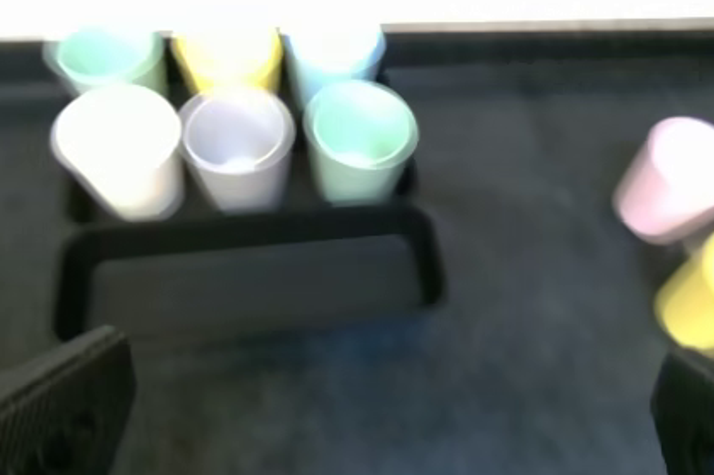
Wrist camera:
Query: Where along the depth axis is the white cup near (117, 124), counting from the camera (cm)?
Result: It's roughly 38.8 centimeters from the lens.
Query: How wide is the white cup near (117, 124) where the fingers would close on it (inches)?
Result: Roughly 3.0 inches.
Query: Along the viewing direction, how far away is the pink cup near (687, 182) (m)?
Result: 0.422 meters.
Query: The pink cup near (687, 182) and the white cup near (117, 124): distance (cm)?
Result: Approximately 42.7 centimeters.
